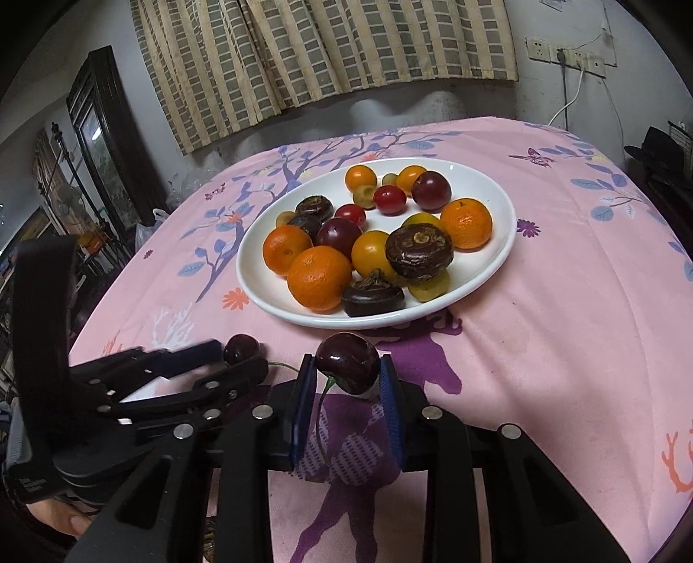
From the spot at pixel x=293, y=306, how far is the spot at pixel x=562, y=392 in centimetres? Digits only.
=> 19.1
Which of the spot at pixel x=172, y=156 and the spot at pixel x=442, y=315 is the camera farther from?
=> spot at pixel x=172, y=156
Pick the farther one: the spot at pixel x=562, y=392 or the spot at pixel x=493, y=457.
=> spot at pixel x=562, y=392
For this image, determine the depth of the spot at pixel x=293, y=306. Report lengths in centimetres. Digits only.
=> 20.3
Between the spot at pixel x=557, y=164 and the spot at pixel x=465, y=293, which is further from where the shot was taken?
=> spot at pixel x=557, y=164
